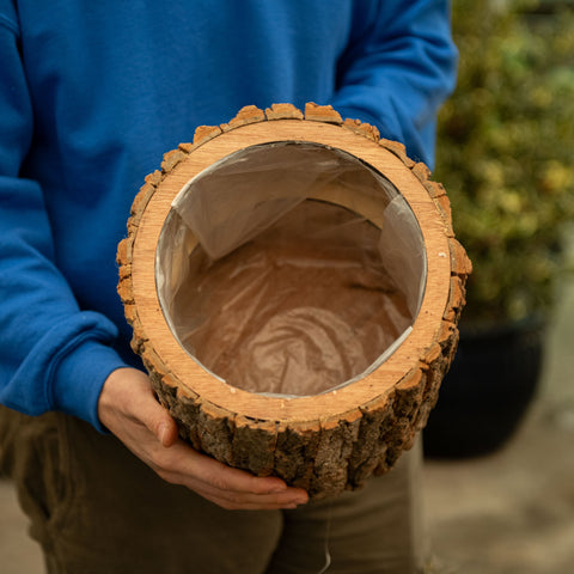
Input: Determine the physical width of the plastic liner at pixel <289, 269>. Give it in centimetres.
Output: That'd be about 20.0 cm.
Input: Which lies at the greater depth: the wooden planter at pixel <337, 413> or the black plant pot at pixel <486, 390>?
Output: That would be the black plant pot.
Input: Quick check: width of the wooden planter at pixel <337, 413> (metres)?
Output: 0.249 m
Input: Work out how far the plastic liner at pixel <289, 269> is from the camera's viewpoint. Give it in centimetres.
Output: It's about 87.3 cm away.
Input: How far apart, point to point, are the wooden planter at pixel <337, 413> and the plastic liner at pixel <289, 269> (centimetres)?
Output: My estimate is 24.2 cm.
